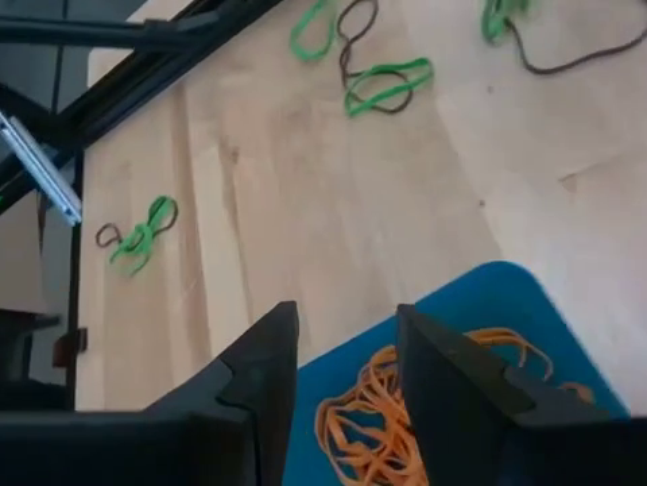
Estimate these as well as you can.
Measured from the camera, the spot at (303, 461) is 28.2 cm away.
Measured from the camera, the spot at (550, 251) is 25.5 cm away.
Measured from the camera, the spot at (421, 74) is 33.7 cm away.
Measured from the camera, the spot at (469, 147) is 30.0 cm away.
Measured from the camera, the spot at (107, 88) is 55.1 cm away.
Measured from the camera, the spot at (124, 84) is 53.8 cm away.
